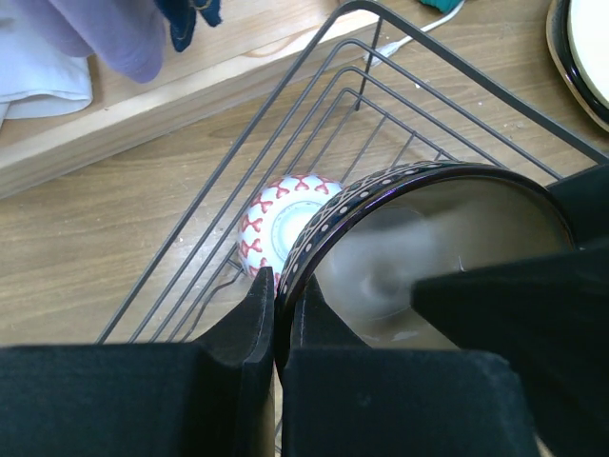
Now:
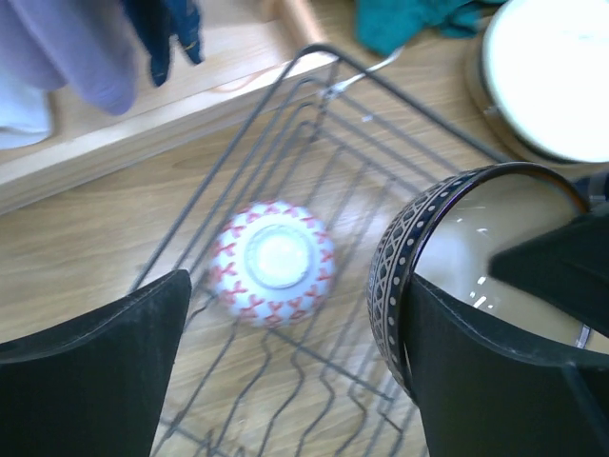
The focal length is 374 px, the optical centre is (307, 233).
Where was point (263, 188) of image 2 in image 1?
[298, 161]
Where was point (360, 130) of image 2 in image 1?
[408, 99]
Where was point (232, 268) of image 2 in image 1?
[257, 245]
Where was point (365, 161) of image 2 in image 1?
[413, 133]
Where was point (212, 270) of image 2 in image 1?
[241, 244]
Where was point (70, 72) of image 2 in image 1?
[92, 39]
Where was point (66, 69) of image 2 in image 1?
[86, 35]
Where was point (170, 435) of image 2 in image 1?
hidden
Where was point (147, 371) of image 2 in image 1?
on the gripper
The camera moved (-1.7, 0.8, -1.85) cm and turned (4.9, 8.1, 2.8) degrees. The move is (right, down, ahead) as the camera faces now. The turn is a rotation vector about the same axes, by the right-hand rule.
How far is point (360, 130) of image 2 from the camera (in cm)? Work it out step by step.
Match in image 1: (408, 99)
Lens distortion: small
Corrected for the turn = (408, 99) rotated by (-4.9, -8.1, -2.8) degrees = (346, 134)
Parallax in x = 346 − 360 = -14 px
Pixels from centre = 346 − 307 = 39 px
Depth = (focal length × move right − pixels from centre × move ahead) ÷ parallax = (374 × (-1.7) − 39 × (-1.85)) ÷ (-14) = (-635.8 − (-72.15)) ÷ (-14) = -563.65 ÷ (-14) = 40.3 cm
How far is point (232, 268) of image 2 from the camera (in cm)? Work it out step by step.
Match in image 1: (257, 245)
Lens distortion: small
Corrected for the turn = (257, 245) rotated by (-4.9, -8.1, -2.8) degrees = (203, 282)
Parallax in x = 203 − 232 = -29 px
Pixels from centre = 203 − 307 = -104 px
Depth = (focal length × move right − pixels from centre × move ahead) ÷ parallax = (374 × (-1.7) − (-104) × (-1.85)) ÷ (-29) = (-635.8 − 192.4) ÷ (-29) = -828.2 ÷ (-29) = 28.6 cm
